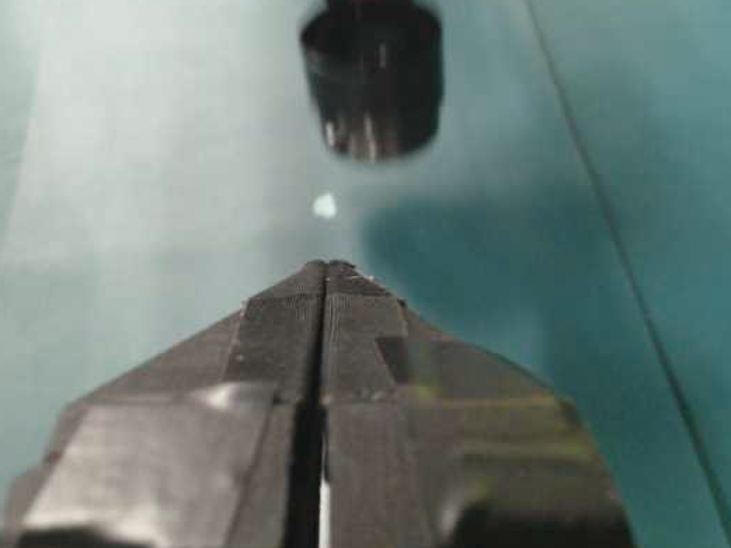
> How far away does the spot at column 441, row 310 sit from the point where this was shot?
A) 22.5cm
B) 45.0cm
B) 45.0cm
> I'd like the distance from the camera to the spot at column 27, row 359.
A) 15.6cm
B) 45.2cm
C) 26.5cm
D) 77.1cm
B) 45.2cm
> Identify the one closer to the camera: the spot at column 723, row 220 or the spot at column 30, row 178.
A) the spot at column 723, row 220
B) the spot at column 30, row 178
A) the spot at column 723, row 220
